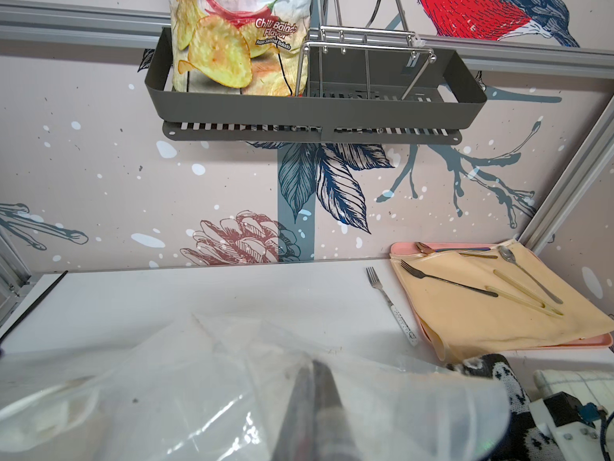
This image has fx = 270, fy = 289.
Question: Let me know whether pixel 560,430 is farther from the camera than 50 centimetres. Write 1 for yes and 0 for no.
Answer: 0

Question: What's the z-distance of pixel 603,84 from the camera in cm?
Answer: About 51 centimetres.

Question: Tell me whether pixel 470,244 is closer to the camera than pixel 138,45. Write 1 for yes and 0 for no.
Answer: 0

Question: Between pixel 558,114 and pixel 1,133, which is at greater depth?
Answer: Pixel 558,114.

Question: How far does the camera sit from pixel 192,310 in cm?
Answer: About 51 centimetres.

